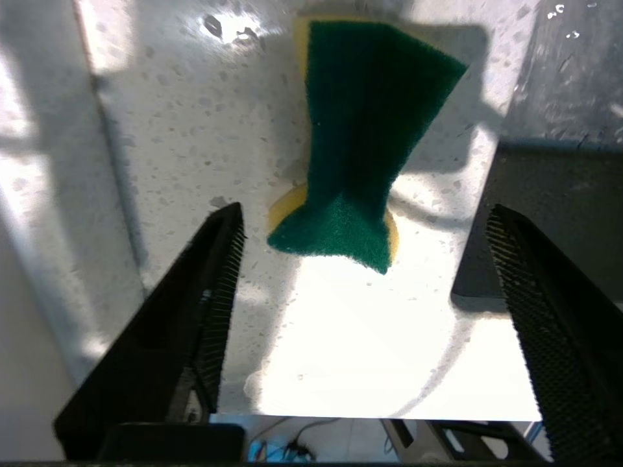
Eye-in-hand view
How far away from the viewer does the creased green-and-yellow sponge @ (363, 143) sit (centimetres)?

15.5 centimetres

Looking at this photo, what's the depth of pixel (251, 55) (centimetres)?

14.9 centimetres

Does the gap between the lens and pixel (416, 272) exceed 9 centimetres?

yes

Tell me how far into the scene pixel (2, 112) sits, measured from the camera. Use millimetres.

122 millimetres

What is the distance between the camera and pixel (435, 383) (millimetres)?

249 millimetres

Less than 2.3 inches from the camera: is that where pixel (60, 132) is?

no

